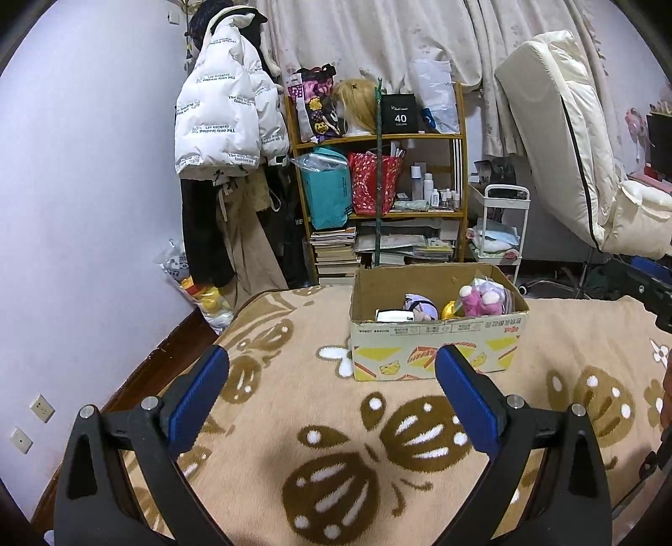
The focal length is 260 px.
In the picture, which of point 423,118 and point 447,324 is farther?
point 423,118

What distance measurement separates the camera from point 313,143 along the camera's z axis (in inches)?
36.95

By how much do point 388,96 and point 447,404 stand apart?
1.002 m

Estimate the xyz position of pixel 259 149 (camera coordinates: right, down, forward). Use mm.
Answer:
(-239, -408, 758)

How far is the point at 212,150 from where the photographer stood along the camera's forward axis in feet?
2.060

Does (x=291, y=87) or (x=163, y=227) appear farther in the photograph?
(x=163, y=227)

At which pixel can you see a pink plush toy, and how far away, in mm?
[477,300], 296 mm

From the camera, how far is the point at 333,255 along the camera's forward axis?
44.91 inches

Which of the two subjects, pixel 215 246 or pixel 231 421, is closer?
pixel 231 421

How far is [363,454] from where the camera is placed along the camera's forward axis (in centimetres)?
24.9

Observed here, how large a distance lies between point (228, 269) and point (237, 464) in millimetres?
907

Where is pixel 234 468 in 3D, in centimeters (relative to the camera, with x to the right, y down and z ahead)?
(-12.0, 24.0, 23.7)

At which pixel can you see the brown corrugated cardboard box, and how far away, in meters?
(409, 348), 0.305 meters

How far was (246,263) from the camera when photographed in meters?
1.118

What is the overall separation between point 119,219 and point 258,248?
638 millimetres

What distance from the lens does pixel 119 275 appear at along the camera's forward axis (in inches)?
31.12

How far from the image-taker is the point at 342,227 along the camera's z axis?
1063 mm

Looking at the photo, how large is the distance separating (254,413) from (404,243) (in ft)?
3.107

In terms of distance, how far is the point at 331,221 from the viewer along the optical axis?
1.054 meters
